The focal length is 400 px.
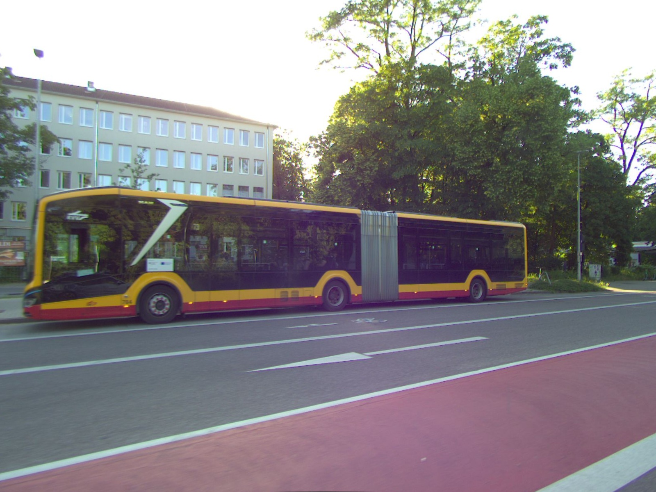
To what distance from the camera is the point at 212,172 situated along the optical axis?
1823 inches

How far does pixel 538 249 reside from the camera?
1595 inches

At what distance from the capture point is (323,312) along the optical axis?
11.3 m

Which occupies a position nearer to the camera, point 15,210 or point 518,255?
point 518,255

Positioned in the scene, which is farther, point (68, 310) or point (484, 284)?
point (484, 284)

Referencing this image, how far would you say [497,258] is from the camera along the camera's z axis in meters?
17.2

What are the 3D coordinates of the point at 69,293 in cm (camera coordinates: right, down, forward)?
(-575, 101, 894)

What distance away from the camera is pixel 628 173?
43.1 m

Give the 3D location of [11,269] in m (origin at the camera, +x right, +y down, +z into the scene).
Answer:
(-24.07, 1.77, 30.66)

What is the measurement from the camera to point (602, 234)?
34.5 metres

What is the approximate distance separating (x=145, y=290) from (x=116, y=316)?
1.94 m

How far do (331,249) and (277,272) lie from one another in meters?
2.44

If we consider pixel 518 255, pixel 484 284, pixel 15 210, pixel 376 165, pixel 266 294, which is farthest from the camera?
pixel 15 210

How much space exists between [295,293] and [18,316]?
724 cm

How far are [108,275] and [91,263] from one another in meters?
0.43

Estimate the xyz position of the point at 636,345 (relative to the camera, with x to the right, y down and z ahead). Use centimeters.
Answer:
(516, 159, 675)

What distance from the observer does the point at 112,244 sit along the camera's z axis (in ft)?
31.1

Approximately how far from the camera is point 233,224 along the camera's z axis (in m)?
11.4

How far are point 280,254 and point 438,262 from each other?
21.6 ft

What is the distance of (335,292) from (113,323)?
6365mm

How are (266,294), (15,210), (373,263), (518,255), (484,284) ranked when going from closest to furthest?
(266,294), (373,263), (484,284), (518,255), (15,210)

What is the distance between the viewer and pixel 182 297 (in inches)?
402
